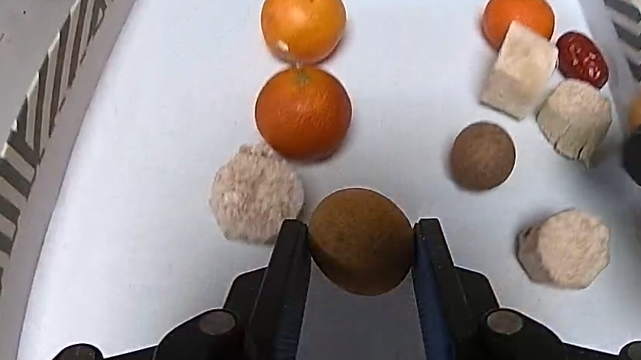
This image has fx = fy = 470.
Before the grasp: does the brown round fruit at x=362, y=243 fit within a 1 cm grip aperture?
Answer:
no
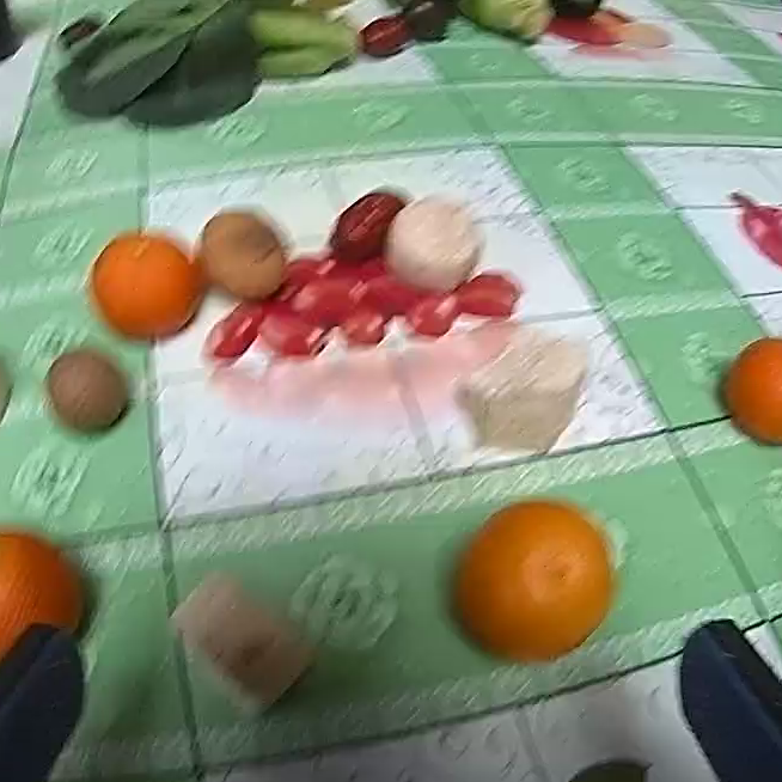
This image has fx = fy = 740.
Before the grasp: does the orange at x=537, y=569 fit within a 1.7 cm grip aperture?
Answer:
no
